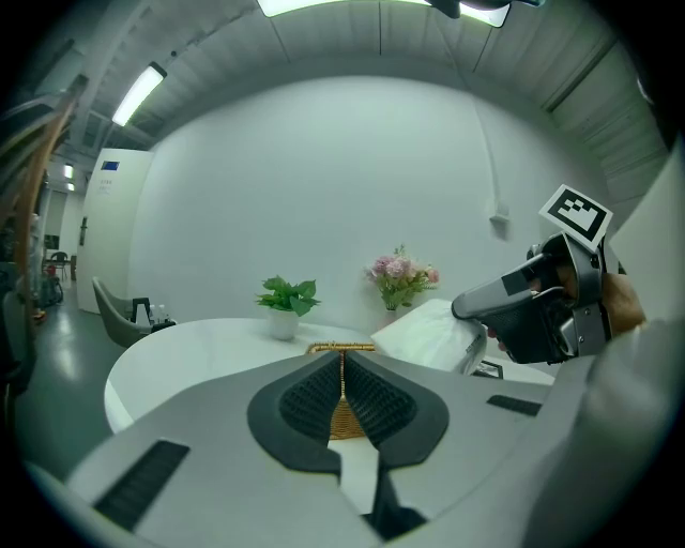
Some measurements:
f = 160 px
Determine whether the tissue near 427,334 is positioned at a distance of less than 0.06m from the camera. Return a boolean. False
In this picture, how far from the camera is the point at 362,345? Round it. 0.32m
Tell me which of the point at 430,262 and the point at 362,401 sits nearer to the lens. The point at 362,401
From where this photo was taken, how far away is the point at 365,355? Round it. 0.10m
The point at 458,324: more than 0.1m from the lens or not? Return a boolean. True
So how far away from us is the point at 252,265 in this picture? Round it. 0.69m
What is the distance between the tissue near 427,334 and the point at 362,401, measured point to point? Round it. 0.10m
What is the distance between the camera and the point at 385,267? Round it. 0.46m
